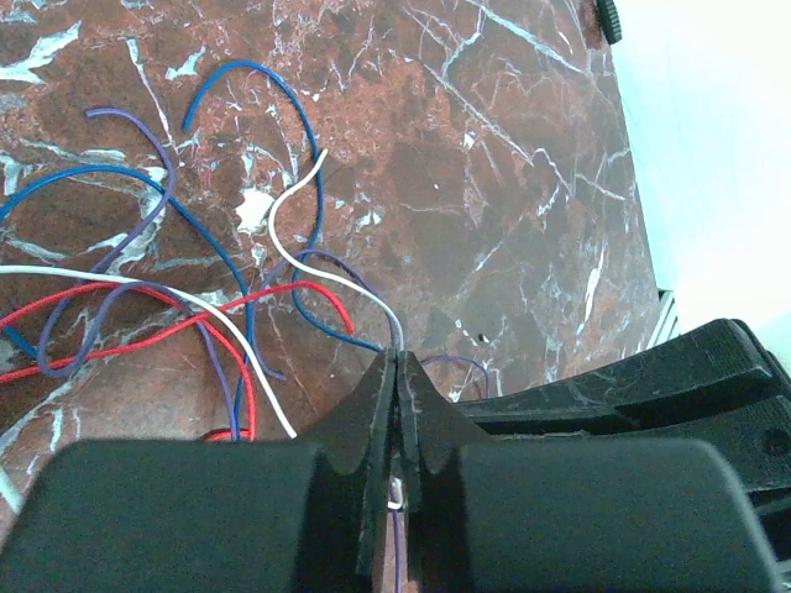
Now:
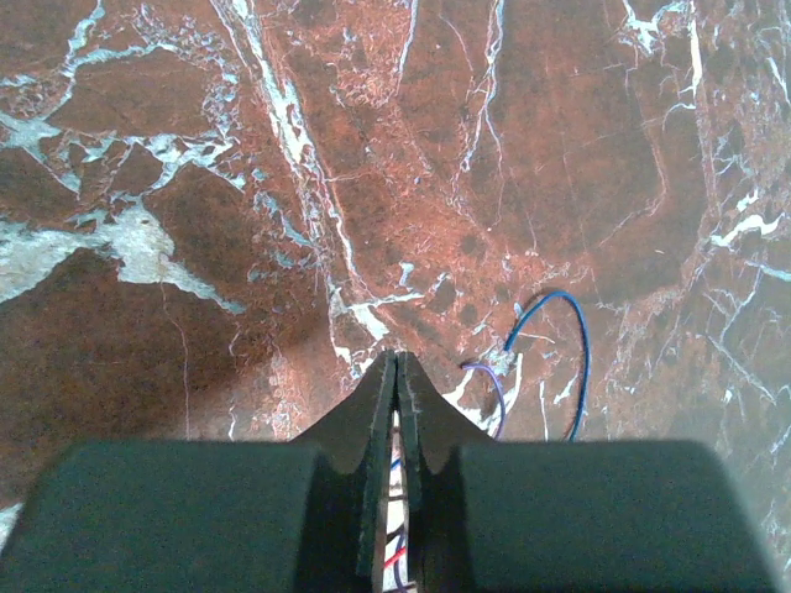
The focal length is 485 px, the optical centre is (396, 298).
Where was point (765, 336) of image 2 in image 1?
[504, 88]
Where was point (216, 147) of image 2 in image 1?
out of view
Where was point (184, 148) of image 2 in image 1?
out of view
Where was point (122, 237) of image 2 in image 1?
out of view
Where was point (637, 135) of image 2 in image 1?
out of view
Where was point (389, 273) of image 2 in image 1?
out of view
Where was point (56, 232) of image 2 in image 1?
out of view
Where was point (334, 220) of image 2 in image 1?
out of view
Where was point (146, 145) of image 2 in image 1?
out of view
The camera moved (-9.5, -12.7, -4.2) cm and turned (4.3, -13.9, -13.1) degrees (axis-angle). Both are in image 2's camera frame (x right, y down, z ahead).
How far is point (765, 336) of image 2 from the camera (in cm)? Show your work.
Match in image 1: (504, 88)
Lens distortion: small
Without the rotation = (504, 88) rotated by (-4.3, 13.9, 13.1) degrees = (677, 157)
Shift in y = 157 − 336 = -179 px
Pixels from centre = 157 − 298 = -141 px
Depth = (focal length × move down − pixels from centre × move ahead) ÷ shift = (485 × (-12.7) − (-141) × (-4.2)) ÷ (-179) = (-6159.5 − 592.2) ÷ (-179) = -6751.7 ÷ (-179) = 37.7 cm
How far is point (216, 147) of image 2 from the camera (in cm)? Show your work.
Match in image 1: out of view, so can't triangulate
Depth by eye ≈ 14.0 cm
